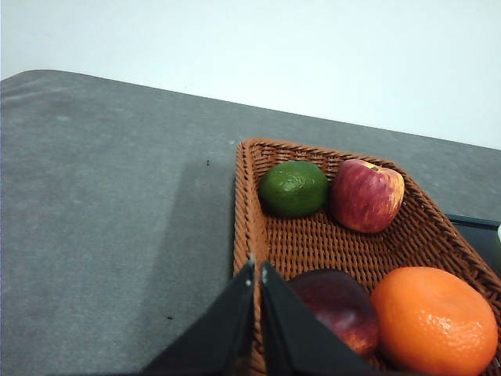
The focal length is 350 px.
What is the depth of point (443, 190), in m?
0.55
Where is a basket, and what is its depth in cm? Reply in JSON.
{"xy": [421, 238], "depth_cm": 33.5}
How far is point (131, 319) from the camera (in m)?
0.25
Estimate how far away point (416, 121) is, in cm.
76.0
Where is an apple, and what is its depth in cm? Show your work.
Location: (365, 189)
Endpoints: (331, 187), (399, 207)
Size in pixels = sqrt((399 - 331)^2 + (207 - 187)^2) = 71 px
True size: about 6.9 cm
Distance = focal length * true size / size in pixels = 350 * 6.9 / 71 = 34.0 cm
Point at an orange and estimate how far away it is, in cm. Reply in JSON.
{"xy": [437, 324], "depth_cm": 20.9}
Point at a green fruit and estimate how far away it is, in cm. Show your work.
Location: (293, 187)
Endpoints: (293, 160), (293, 216)
Size in pixels = 216 - 160 = 56 px
True size: about 5.6 cm
Distance = focal length * true size / size in pixels = 350 * 5.6 / 56 = 35.0 cm
